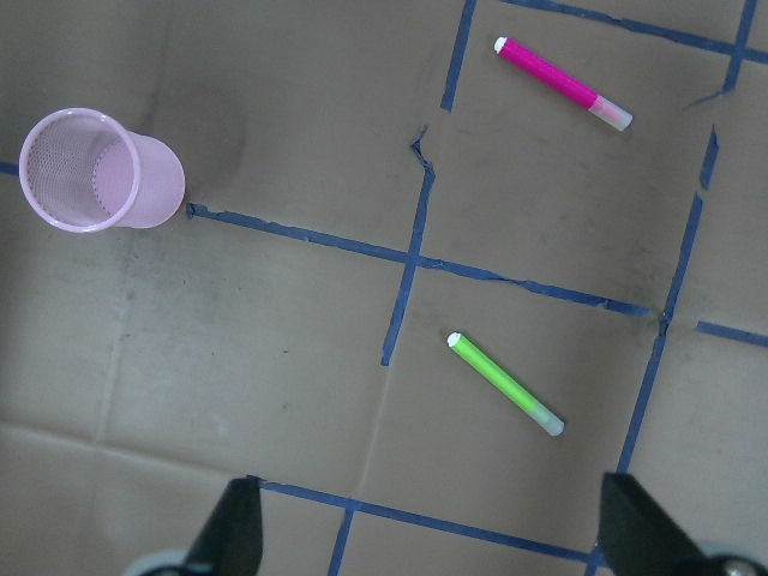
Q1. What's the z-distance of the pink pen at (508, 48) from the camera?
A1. 47.1 cm

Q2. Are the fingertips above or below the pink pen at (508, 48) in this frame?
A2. Below

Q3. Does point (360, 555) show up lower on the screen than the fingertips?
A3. Yes

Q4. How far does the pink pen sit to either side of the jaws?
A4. Right: 9.0 cm

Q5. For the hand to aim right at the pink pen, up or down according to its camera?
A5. Up

